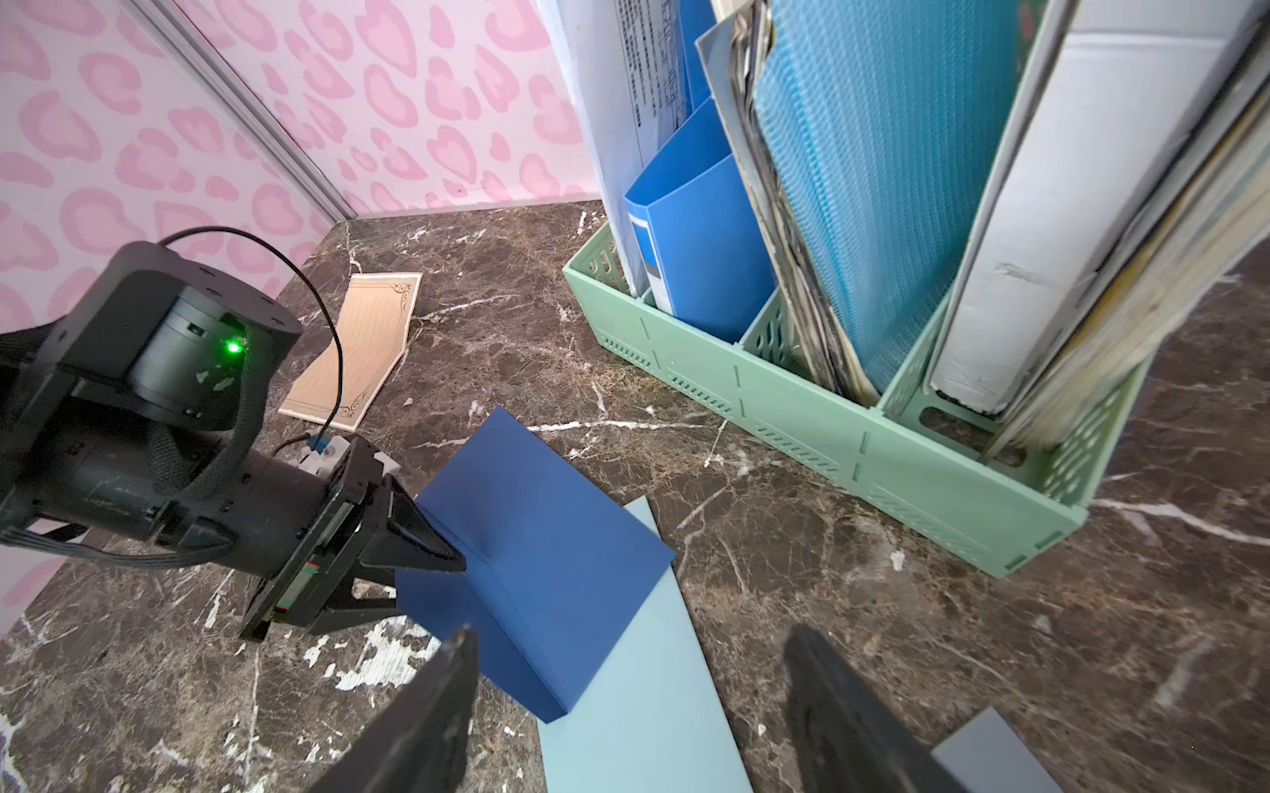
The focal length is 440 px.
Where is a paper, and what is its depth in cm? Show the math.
Position in the image: (645, 733)
Edges: (540, 741), (712, 679)
Apparent size = √((712 - 540)² + (741 - 679)²) = 183 px
Actual size ≈ 11.1 cm
Distance = focal length × actual size / apparent size = 440 × 11.1 / 183 = 26.7 cm
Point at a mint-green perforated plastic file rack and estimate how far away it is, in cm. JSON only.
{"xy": [994, 510], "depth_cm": 20.4}
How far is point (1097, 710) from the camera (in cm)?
21.0
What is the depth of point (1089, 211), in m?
0.178
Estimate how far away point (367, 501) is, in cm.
25.7
